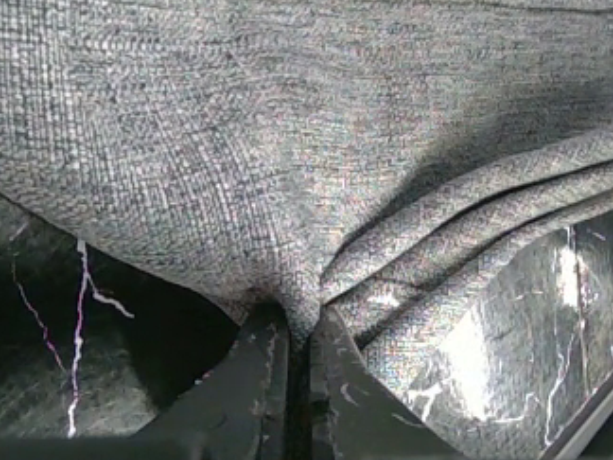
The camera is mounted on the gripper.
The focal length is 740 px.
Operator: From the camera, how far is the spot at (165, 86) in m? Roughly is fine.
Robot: 0.12m
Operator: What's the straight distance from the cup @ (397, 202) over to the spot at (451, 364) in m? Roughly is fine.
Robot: cup not found
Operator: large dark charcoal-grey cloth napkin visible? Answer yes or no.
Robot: yes
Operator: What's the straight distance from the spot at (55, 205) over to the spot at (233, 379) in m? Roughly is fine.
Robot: 0.04m
